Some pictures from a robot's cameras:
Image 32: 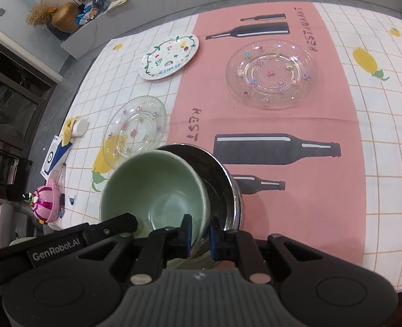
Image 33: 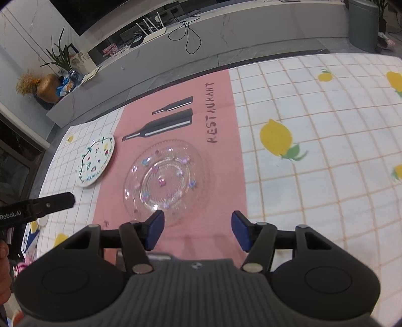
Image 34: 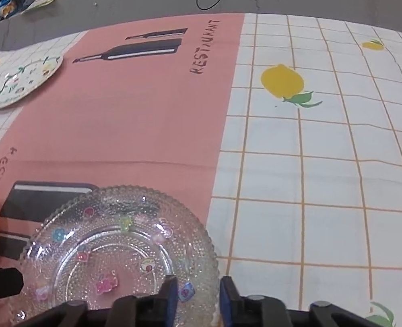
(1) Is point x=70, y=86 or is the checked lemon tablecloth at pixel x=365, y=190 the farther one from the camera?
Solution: Point x=70, y=86.
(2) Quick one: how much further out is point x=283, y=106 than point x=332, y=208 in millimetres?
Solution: 83mm.
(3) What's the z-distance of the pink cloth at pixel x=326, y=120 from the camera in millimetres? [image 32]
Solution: 239mm.
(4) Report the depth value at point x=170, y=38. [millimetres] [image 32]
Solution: 418mm.
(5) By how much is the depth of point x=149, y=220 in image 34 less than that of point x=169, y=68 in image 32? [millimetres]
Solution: 193mm.
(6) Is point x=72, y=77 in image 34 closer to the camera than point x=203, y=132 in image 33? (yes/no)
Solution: No.
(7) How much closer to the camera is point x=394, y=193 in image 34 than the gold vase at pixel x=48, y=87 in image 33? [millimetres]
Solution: 1194mm.
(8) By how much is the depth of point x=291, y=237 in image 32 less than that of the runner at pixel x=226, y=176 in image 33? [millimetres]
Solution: 53mm.
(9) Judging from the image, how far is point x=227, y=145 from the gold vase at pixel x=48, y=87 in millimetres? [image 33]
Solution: 2161mm.
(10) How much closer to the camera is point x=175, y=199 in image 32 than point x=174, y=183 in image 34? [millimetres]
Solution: 71mm.
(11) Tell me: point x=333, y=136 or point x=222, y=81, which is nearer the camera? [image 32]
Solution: Point x=333, y=136.
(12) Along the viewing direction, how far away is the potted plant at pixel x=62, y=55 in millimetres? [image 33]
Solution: 1207mm.
